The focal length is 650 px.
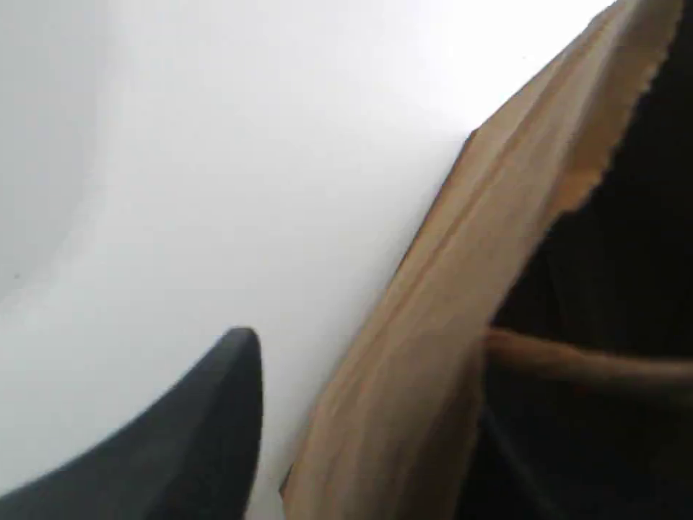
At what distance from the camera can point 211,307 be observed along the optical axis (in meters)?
0.322

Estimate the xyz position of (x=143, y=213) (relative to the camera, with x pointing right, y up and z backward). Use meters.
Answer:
(-0.102, 0.023, -0.325)

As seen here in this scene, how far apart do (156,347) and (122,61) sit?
0.149m

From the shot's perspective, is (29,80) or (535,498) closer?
(535,498)

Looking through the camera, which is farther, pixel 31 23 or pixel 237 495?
pixel 31 23

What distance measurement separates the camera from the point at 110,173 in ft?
1.070

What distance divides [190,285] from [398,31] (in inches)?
6.97

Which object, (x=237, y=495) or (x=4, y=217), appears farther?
(x=4, y=217)

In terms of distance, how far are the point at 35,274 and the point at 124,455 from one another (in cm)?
27.1

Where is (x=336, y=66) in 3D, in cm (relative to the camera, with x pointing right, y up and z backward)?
(-0.6, 10.5, -34.7)

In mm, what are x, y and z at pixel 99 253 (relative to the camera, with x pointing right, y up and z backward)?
(-122, 3, -321)

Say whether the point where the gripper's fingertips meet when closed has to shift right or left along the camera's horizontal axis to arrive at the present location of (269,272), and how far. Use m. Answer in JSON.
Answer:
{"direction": "left", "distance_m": 0.040}

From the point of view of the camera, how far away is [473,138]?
339 mm

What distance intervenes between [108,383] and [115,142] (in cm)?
11.9

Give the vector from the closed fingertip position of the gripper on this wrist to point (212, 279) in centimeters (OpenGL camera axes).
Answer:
(-6.8, 1.3, -20.1)

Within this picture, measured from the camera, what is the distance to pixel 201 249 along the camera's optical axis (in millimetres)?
326

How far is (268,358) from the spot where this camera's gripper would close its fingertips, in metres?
0.204

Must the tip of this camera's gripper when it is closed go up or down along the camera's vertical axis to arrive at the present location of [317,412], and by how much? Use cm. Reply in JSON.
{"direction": "down", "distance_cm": 5.0}

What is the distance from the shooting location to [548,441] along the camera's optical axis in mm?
81

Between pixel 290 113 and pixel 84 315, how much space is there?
0.144 m

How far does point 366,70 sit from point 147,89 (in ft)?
0.380

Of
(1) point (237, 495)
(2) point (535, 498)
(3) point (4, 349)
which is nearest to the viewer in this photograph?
(2) point (535, 498)

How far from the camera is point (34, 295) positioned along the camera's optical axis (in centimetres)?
31.5

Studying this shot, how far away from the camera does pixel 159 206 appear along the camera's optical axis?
1.072 ft

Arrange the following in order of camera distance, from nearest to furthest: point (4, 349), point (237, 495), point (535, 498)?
point (535, 498), point (237, 495), point (4, 349)

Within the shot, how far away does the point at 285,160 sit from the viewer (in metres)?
0.337

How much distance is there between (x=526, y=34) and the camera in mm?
359
